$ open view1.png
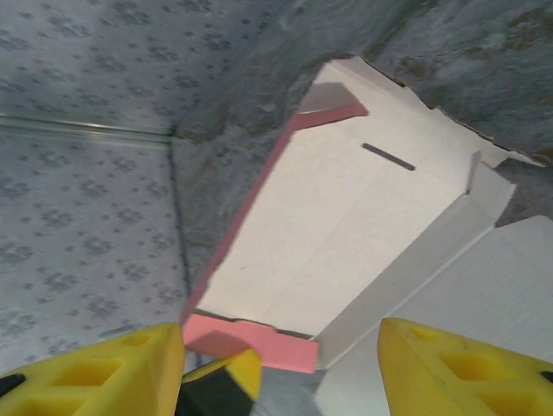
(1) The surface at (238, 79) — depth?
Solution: 0.552 m
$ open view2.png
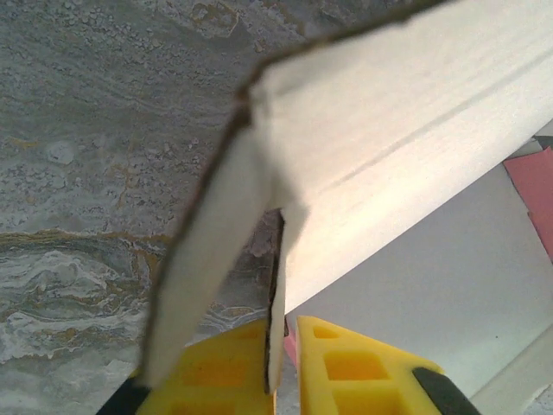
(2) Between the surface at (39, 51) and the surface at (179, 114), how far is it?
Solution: 0.061 m
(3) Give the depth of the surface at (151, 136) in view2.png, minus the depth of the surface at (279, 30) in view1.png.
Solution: -0.311 m
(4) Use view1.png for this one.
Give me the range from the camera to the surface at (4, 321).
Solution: 0.544 m
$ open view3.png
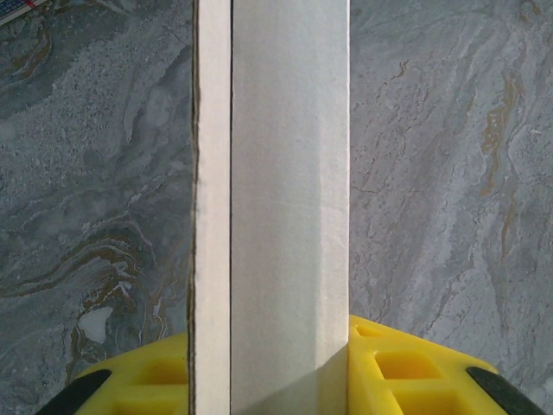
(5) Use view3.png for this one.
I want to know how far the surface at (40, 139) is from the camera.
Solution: 0.202 m
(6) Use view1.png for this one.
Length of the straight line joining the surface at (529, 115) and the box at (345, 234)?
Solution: 0.168 m
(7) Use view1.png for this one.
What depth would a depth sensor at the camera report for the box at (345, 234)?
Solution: 0.236 m
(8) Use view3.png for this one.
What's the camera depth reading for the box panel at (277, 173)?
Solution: 0.068 m
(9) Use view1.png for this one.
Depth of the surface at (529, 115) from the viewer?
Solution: 0.252 m
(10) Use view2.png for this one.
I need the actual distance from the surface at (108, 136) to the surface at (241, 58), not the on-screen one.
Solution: 0.074 m
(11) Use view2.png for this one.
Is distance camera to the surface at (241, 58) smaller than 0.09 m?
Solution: no
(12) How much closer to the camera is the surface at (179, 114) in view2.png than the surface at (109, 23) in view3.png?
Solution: 0.043 m
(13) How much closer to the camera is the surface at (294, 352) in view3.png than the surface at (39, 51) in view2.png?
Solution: 0.073 m
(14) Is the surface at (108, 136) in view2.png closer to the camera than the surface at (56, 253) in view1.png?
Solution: yes
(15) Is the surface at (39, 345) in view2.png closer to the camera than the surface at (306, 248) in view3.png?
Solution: no
